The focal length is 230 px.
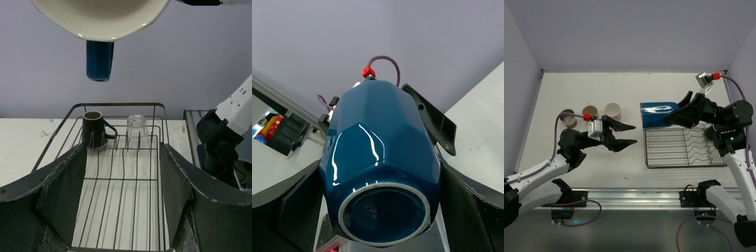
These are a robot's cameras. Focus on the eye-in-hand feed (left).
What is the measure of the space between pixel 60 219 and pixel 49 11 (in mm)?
103

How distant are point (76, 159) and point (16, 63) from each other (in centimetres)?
77.3

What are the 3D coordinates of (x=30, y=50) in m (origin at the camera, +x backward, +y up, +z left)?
(-0.746, 0.242, 0.307)

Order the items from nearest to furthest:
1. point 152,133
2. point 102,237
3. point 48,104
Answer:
point 102,237, point 152,133, point 48,104

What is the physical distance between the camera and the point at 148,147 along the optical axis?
0.639 m

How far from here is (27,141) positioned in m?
0.706

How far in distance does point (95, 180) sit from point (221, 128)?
0.306 m

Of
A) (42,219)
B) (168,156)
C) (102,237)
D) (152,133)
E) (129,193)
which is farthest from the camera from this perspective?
(152,133)

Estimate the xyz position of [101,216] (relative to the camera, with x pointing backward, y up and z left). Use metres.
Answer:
(-0.468, -0.182, 0.049)

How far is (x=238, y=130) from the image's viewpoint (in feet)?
1.428

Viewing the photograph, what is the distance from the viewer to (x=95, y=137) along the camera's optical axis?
60.2 centimetres

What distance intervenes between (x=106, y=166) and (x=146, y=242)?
0.223 meters

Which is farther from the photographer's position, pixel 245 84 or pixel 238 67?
pixel 238 67

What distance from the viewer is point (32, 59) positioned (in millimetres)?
761

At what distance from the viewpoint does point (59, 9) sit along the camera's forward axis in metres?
0.125

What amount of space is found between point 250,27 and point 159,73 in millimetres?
285

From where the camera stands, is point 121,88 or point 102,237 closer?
point 102,237

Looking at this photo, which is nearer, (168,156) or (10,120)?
(168,156)

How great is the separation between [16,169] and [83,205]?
0.229 meters

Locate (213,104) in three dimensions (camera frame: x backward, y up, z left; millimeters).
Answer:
(-763, 73, -292)

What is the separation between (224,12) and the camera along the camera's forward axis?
614 millimetres

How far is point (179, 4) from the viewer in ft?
2.020

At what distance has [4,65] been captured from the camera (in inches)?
30.91
